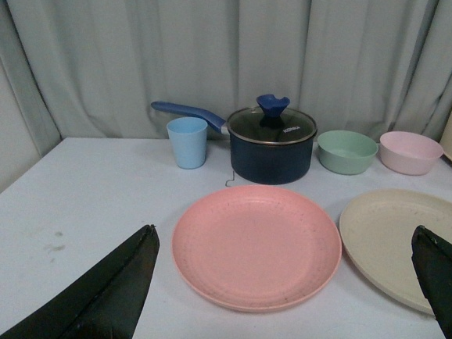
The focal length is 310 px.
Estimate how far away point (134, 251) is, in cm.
8.4
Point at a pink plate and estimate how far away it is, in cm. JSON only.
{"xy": [256, 248], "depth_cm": 44.4}
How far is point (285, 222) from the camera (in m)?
0.492
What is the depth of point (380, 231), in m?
0.460
